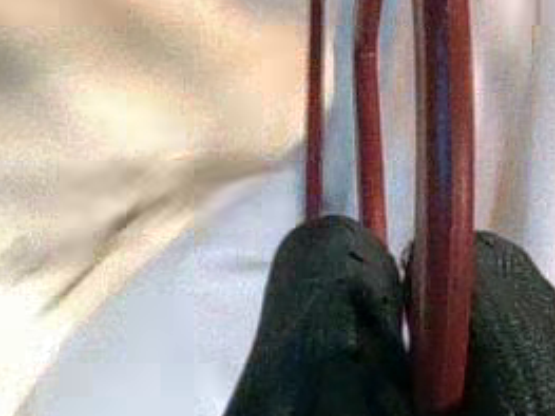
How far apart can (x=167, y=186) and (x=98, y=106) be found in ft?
0.15

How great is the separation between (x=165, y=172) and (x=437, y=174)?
305mm

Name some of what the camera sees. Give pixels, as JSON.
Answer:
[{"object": "red hanger", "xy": [439, 110]}]

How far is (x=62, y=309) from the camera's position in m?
0.30

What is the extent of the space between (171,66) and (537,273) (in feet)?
1.11

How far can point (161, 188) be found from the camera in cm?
36.0

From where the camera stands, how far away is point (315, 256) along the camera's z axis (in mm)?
79

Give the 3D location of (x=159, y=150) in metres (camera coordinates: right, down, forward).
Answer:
(-0.050, -0.024, 0.371)

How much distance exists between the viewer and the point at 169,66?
15.84 inches

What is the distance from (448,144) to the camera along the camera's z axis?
67 mm

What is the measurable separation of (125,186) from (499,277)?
0.29 metres

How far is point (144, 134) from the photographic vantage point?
371 millimetres

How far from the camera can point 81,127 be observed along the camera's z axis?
1.168 feet

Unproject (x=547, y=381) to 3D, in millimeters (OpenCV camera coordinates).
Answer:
(21, 13, 65)

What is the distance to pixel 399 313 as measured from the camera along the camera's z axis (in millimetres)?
75
